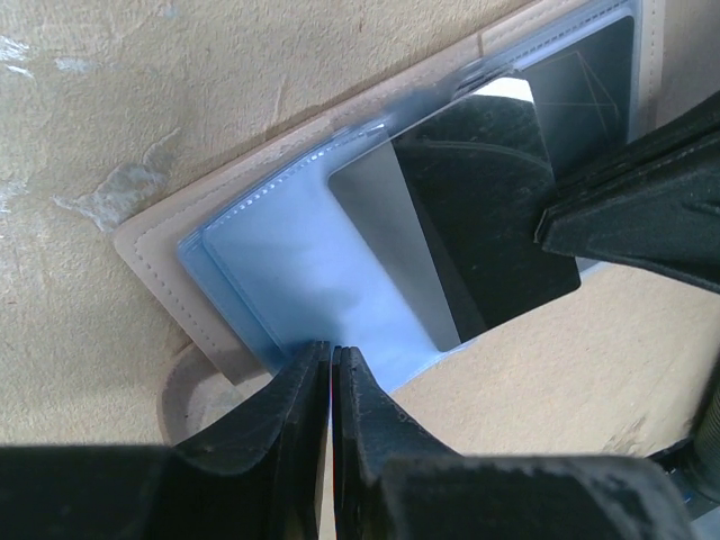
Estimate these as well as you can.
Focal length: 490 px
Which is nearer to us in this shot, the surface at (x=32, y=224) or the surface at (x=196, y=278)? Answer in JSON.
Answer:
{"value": "surface at (x=32, y=224)"}
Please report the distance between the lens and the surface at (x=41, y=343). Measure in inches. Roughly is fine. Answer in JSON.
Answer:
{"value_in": 5}
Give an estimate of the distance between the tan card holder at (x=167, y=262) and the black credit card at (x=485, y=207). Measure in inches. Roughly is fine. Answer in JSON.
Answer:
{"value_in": 3}
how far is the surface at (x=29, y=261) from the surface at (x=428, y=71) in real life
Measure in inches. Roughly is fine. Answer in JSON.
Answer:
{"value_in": 4}
